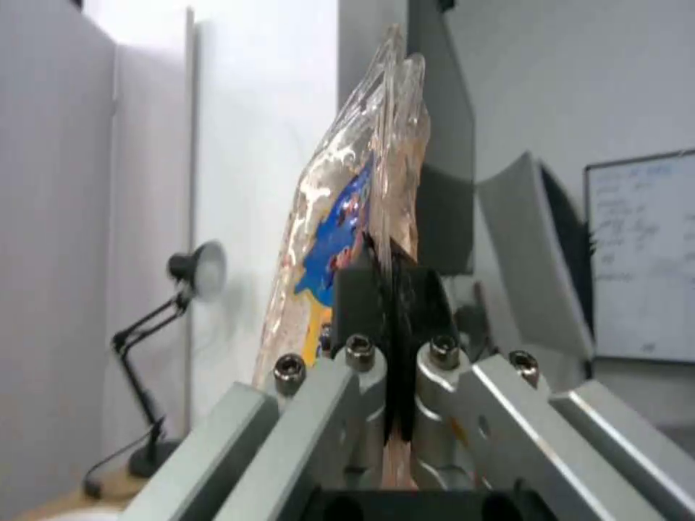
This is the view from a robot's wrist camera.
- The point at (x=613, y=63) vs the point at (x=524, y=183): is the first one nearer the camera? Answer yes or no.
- no
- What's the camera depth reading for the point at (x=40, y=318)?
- 107.8 centimeters
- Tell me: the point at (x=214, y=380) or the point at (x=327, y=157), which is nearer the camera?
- the point at (x=327, y=157)
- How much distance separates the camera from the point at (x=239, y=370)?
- 106.5 centimeters
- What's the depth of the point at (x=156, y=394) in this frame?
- 115.8 centimeters
